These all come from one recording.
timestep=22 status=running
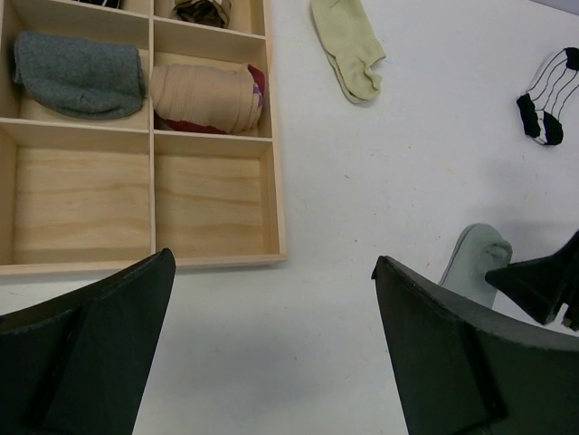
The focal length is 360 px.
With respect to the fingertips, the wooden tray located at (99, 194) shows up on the left side of the frame.
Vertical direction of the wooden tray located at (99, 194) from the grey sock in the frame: down
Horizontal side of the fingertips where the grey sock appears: left
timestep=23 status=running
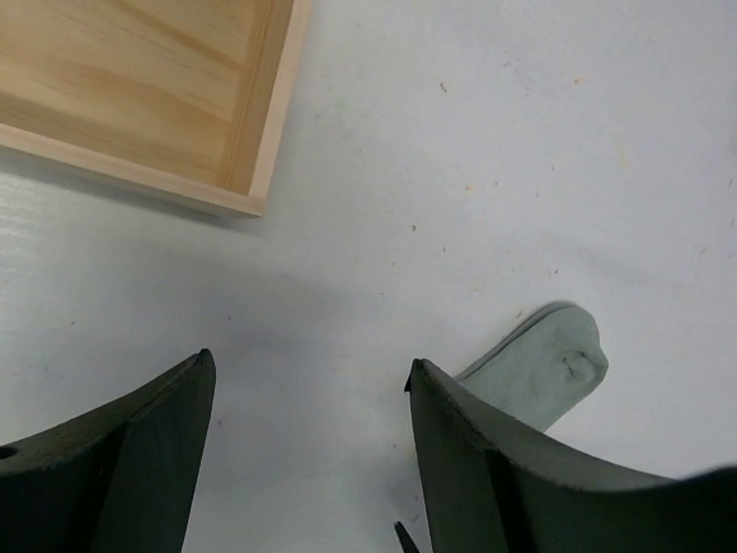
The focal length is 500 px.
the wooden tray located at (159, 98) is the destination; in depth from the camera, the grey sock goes closer
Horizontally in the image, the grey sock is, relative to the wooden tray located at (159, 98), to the right.
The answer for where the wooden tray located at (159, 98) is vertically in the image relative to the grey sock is up.
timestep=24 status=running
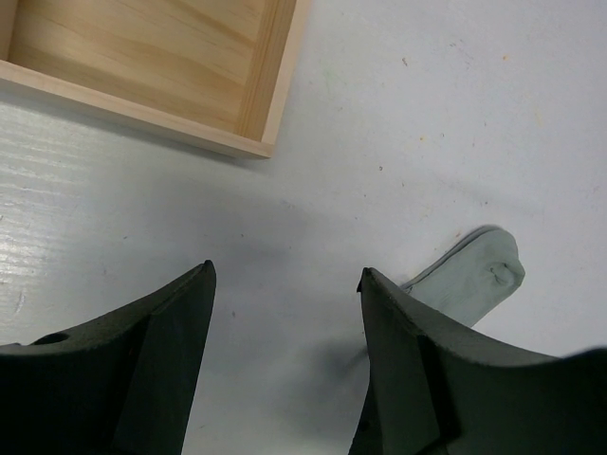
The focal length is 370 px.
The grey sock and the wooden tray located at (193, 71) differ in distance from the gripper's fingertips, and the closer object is the wooden tray.
